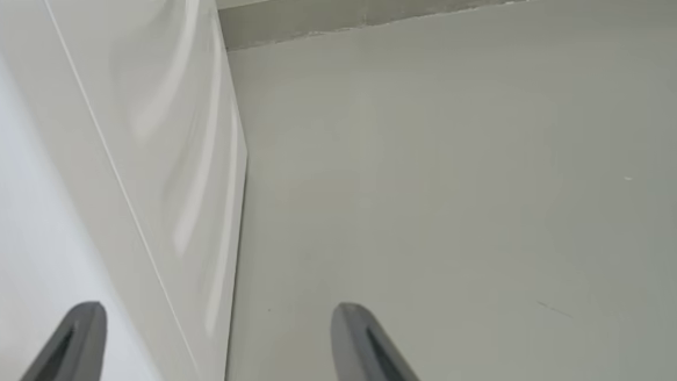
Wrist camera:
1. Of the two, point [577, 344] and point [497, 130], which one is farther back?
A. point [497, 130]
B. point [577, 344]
A. point [497, 130]
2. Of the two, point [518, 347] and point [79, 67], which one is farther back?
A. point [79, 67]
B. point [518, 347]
B. point [518, 347]
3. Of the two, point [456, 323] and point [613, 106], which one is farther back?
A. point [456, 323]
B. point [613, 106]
B. point [613, 106]
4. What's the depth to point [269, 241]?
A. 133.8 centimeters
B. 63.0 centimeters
B. 63.0 centimeters
